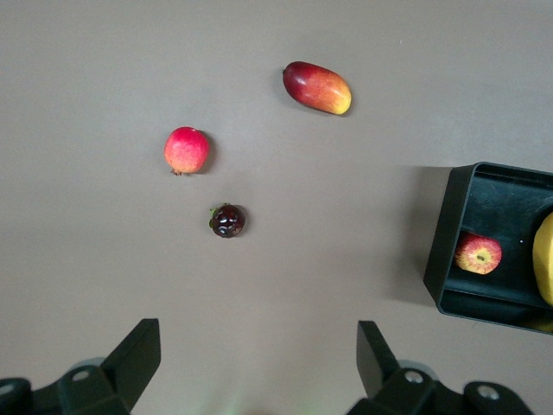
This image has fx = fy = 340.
As seen in the frame, on which horizontal side of the fingertips is the small dark fruit at pixel (227, 220)? -> Left
The small dark fruit at pixel (227, 220) is the destination. Which way should the box at pixel (449, 251) be pushed: left or right? -> Left
